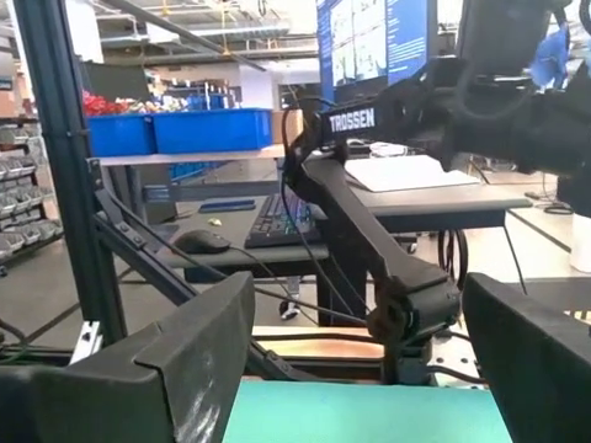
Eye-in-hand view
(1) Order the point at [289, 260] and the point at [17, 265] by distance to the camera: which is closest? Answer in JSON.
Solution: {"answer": "point at [289, 260]"}
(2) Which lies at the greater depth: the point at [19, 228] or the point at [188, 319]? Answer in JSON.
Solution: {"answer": "point at [19, 228]"}
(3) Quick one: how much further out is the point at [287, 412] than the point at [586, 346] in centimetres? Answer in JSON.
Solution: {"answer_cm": 37.5}
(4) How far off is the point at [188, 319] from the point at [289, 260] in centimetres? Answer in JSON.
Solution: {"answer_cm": 70.2}
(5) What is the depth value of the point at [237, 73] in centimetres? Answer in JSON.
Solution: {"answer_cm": 449.6}
